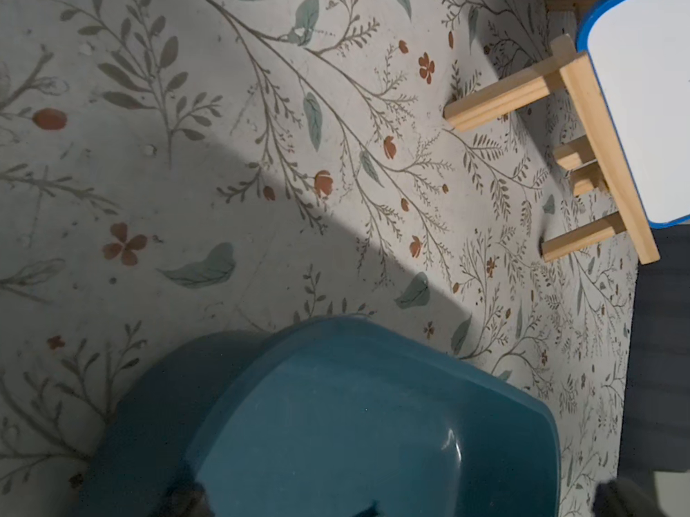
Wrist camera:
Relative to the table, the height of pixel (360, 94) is 0.00 meters.
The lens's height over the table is 0.16 meters.
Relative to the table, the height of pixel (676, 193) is 0.11 meters.
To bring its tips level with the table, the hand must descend 0.10 meters.
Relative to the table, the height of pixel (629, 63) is 0.10 meters.
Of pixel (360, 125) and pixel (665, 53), pixel (360, 125) is lower.
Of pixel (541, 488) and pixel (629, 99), pixel (629, 99) is higher.
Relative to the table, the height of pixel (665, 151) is 0.11 meters.
